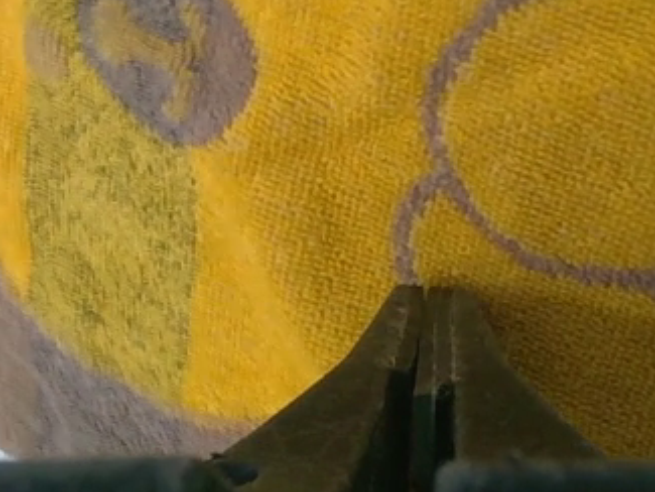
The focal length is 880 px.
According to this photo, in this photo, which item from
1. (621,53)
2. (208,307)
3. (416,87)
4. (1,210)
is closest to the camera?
(621,53)

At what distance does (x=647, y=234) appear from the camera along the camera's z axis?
0.124 metres

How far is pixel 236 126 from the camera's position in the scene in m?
0.162

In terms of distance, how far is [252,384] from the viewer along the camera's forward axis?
0.606ft

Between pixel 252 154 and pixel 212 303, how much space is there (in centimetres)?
3.6

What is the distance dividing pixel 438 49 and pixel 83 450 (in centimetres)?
14.5

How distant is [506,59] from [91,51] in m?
0.089

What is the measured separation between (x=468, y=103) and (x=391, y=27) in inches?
0.69

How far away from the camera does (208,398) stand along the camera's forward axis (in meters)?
0.194

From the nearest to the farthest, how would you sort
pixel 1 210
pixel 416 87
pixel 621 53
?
pixel 621 53, pixel 416 87, pixel 1 210

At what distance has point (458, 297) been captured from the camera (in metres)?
0.135

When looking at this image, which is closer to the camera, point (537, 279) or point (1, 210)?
point (537, 279)

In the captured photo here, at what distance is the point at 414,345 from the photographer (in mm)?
113

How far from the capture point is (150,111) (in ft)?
0.571

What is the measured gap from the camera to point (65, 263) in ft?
0.672

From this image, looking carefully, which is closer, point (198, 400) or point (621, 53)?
point (621, 53)

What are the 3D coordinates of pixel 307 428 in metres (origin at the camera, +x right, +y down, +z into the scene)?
(-0.002, 0.018, 0.088)

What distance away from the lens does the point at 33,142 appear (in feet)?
0.647

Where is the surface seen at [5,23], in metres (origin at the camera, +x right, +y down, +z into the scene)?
(-0.066, -0.047, 0.192)

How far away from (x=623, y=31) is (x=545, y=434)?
2.46 inches

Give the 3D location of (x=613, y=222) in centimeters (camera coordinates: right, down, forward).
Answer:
(4.3, -0.3, 12.6)

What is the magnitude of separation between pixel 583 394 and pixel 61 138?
119mm
